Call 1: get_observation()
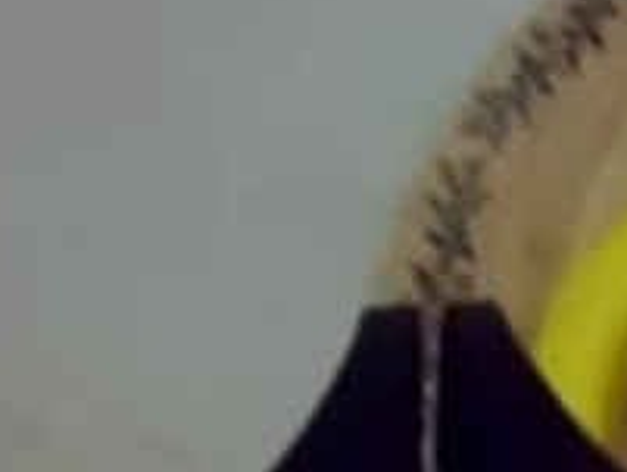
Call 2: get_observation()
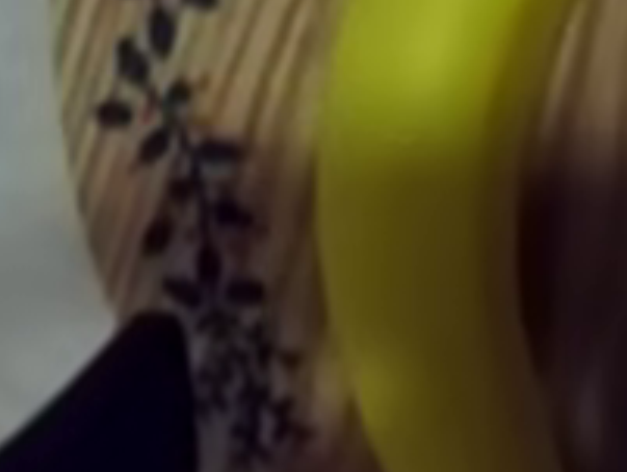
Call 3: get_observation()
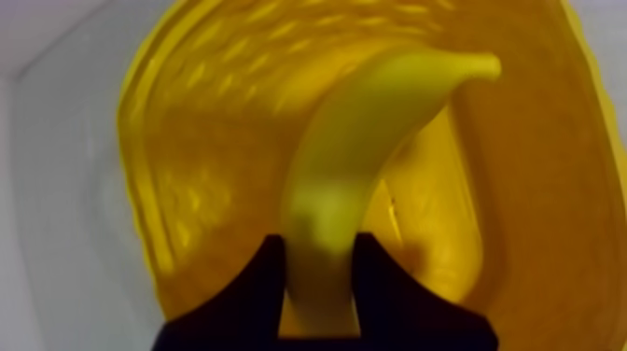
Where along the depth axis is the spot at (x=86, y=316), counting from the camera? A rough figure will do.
Around 302 mm

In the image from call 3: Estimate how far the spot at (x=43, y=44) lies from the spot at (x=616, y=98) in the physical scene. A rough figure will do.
Around 580 mm

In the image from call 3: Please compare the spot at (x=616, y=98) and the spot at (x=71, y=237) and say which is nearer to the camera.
The spot at (x=616, y=98)

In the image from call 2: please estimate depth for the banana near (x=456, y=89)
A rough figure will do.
Around 184 mm

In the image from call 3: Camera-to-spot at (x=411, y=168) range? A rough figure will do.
Around 210 mm

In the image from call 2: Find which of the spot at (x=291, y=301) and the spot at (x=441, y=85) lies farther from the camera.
The spot at (x=291, y=301)

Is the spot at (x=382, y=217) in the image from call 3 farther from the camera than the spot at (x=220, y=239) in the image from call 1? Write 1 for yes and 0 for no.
0

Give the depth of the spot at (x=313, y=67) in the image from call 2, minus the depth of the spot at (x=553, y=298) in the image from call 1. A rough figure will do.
-158 mm

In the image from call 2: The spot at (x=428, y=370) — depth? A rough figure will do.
Around 188 mm

